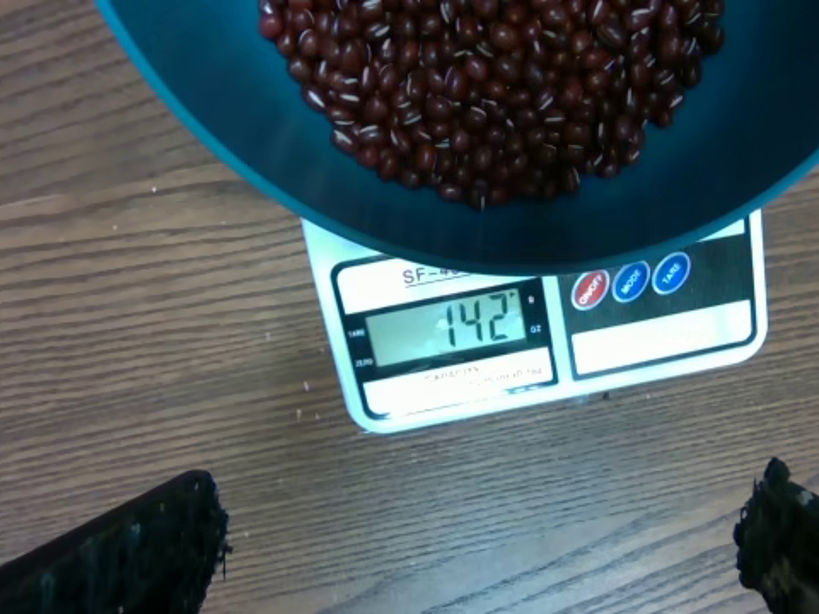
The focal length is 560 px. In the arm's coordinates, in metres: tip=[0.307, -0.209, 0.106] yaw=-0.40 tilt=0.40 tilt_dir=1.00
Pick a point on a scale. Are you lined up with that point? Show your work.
Scale: at (461, 347)
Going straight down, the gripper lands at: (471, 386)
Gap right in the image ≈ -0.003 m
Gap up in the image ≈ 0.014 m
Image right, in the arm's axes = (cos(yaw), sin(yaw)) = (cos(-0.40), sin(-0.40)) = (0.921, -0.389)
Image up, in the arm's axes = (-sin(yaw), cos(yaw)) = (0.389, 0.921)
Move = gap right · image right + gap up · image up = -0.003 · (0.921, -0.389) + 0.014 · (0.389, 0.921) = (0.003, 0.014) m
Target = tip + move = (0.307, -0.209) + (0.003, 0.014) = (0.310, -0.195) m
Length of the move = √(0.003² + 0.014²) = 0.014 m
Lined up (within 0.02 m)? 0.014 < 0.02, so yes
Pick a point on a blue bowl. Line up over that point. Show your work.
Blue bowl: at (806, 65)
Going straight down, the gripper lands at: (471, 386)
Gap right in the image ≈ 0.073 m
Gap up in the image ≈ 0.087 m
Image right, in the arm's axes = (cos(yaw), sin(yaw)) = (cos(-0.40), sin(-0.40)) = (0.921, -0.389)
Image up, in the arm's axes = (-sin(yaw), cos(yaw)) = (0.389, 0.921)
Move = gap right · image right + gap up · image up = 0.073 · (0.921, -0.389) + 0.087 · (0.389, 0.921) = (0.101, 0.052) m
Target = tip + move = (0.307, -0.209) + (0.101, 0.052) = (0.408, -0.157) m
Length of the move = √(0.101² + 0.052²) = 0.114 m
Lined up already (within 0.02 m)? 0.114 ≥ 0.02, so no
